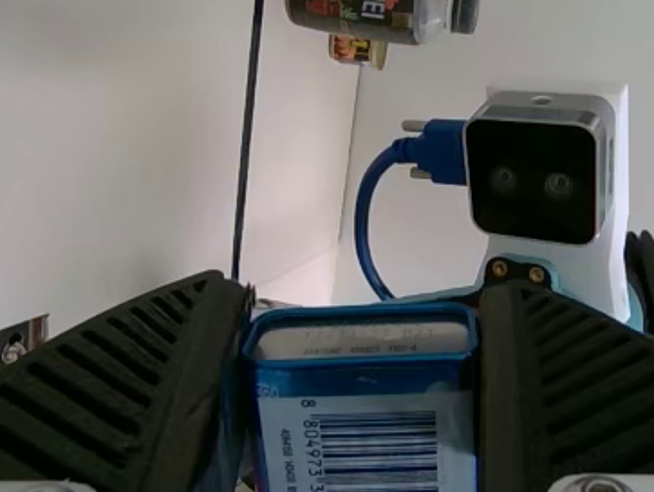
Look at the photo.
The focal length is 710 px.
Estimate how far from the lens the spot at (x=374, y=123) is. No need to be exact. Reply in plain English. Looks like 84 cm.
Estimate how far from the lens the spot at (x=116, y=170) is. No need to be exact. Reply in plain English. Looks like 43 cm.
Estimate how far from the lens the spot at (x=29, y=102) is. No need to be exact. Reply in plain English. Looks like 36 cm.
Estimate how far from the lens the spot at (x=40, y=0) is. No need to be exact. Reply in plain English. Looks like 35 cm.
Estimate how far from the lens the spot at (x=62, y=257) is. No need to be exact. Reply in plain English. Looks like 40 cm.
Estimate how far from the lens the spot at (x=631, y=409) is. No need to be exact. Reply in plain English. Looks like 8 cm.
